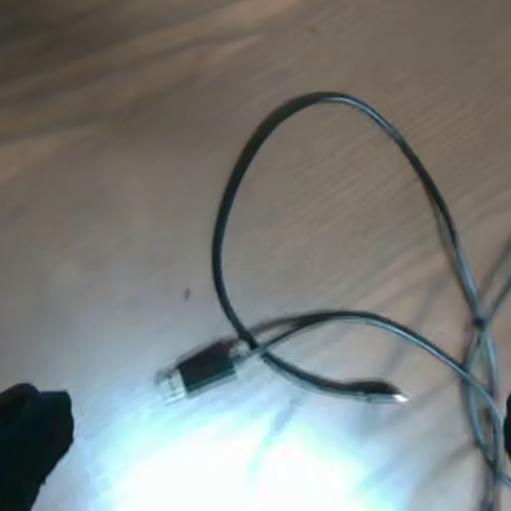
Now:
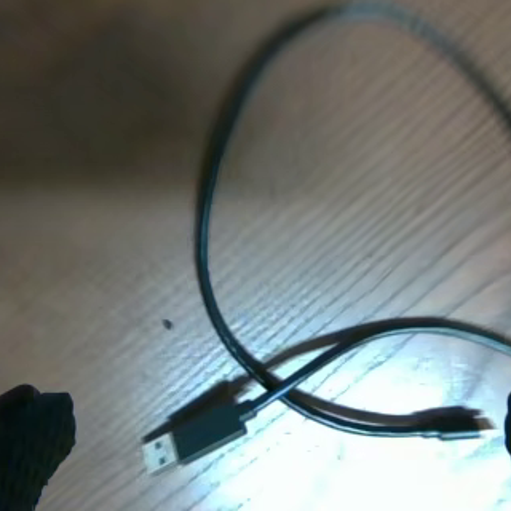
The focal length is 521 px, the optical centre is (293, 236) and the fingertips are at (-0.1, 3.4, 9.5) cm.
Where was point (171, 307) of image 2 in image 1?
[192, 281]
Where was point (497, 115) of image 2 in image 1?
[420, 181]
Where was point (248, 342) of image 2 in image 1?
[241, 315]
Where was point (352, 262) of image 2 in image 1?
[317, 266]
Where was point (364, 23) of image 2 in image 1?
[341, 109]
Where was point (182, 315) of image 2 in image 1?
[199, 287]
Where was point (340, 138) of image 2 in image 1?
[318, 181]
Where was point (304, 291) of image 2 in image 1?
[283, 282]
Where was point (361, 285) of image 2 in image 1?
[322, 283]
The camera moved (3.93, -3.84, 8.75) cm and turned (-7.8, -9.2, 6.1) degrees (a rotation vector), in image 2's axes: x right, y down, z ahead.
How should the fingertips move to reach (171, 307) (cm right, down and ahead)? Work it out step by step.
In image 1: (192, 281)
Lens distortion: small
Corrected for the turn = (192, 281) rotated by (7.8, 9.2, -6.1) degrees = (279, 216)
Shift in x = 279 - 171 = 108 px
Pixels from centre = 279 - 293 = -14 px
Depth = (focal length * move right - pixels from centre * move ahead) / shift = (521 * 3.93 - (-14) * 8.75) / 108 = (2047.53 - (-122.5)) / 108 = 2170.03 / 108 = 20.1 cm
Right of the camera = (x - centre x) * depth / focal length = (171 - 293) * 20.1 / 521 = -4.7 cm
Down from the camera = (y - centre y) * depth / focal length = (307 - 236) * 20.1 / 521 = 2.7 cm
From the fingertips = (right, down, depth) - fingertips = (-4.7, 2.7, 20.1) - (-0.1, 3.4, 9.5) = (-4.6, -0.7, 10.6) cm
Between the fingers? no
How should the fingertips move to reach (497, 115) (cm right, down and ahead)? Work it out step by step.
In image 1: (420, 181)
Lens distortion: small
Corrected for the turn = (420, 181) rotated by (7.8, 9.2, -6.1) degrees = (507, 84)
Shift in y = 84 - 115 = -31 px
Pixels from centre = 84 - 236 = -152 px
Depth = (focal length * move down - pixels from centre * move ahead) / shift = (521 * (-3.84) - (-152) * 8.75) / (-31) = (-2000.64 - (-1330)) / (-31) = -670.64 / (-31) = 21.6 cm
Right of the camera = (x - centre x) * depth / focal length = (497 - 293) * 21.6 / 521 = 8.5 cm
Down from the camera = (y - centre y) * depth / focal length = (115 - 236) * 21.6 / 521 = -5.0 cm
From the fingertips = (right, down, depth) - fingertips = (8.5, -5.0, 21.6) - (-0.1, 3.4, 9.5) = (8.6, -8.4, 12.1) cm
Between the fingers? no
